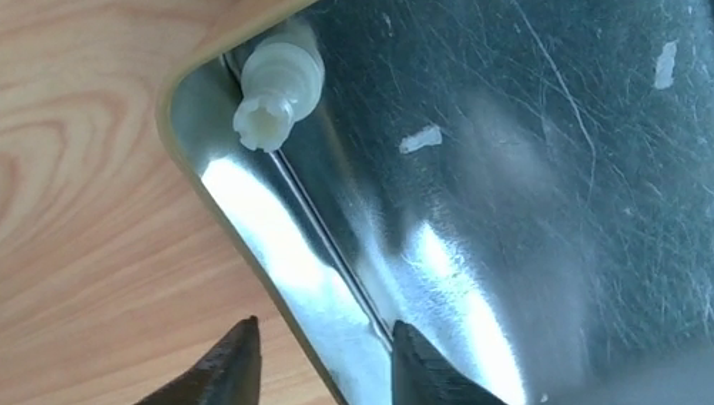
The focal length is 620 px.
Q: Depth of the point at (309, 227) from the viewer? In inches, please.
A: About 6.4 inches.
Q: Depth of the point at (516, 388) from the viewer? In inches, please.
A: About 7.5 inches.
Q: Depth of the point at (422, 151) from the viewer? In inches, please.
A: About 6.0 inches.
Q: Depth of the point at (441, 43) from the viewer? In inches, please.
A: About 5.5 inches.
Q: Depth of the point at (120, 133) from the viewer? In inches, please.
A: About 6.1 inches.
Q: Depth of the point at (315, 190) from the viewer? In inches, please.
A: About 6.3 inches.
